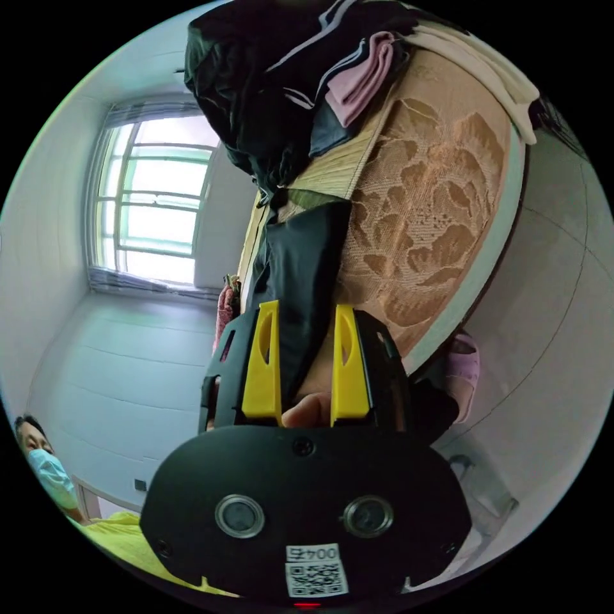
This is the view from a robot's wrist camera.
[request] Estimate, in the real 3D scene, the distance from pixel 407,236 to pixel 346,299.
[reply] About 0.3 feet.
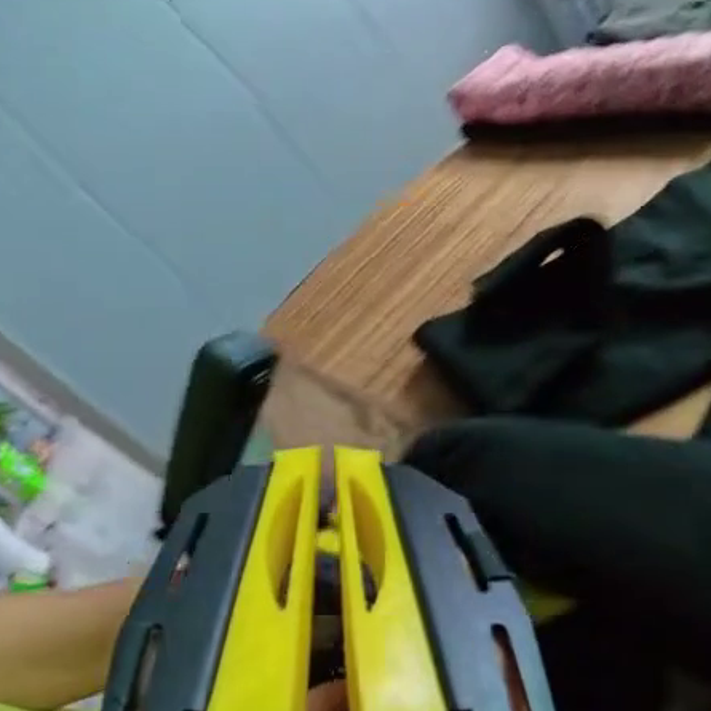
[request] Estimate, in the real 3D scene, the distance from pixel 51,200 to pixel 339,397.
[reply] About 3.3 feet.
